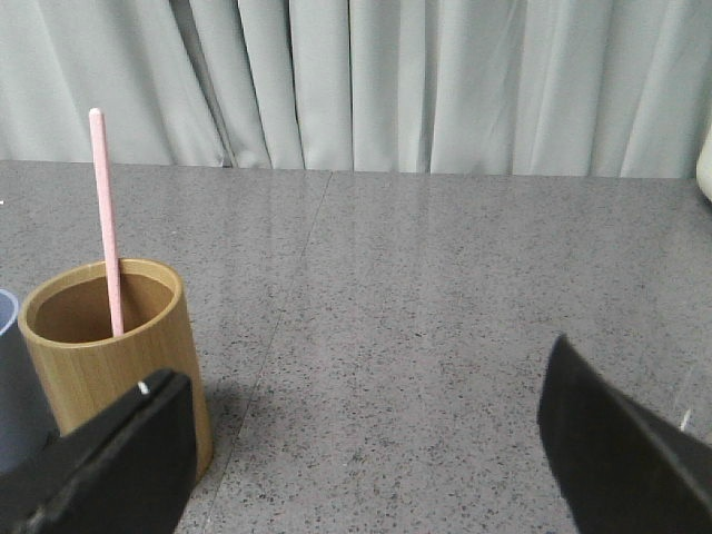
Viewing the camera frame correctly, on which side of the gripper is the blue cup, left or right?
left
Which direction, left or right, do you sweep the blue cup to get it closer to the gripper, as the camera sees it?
right
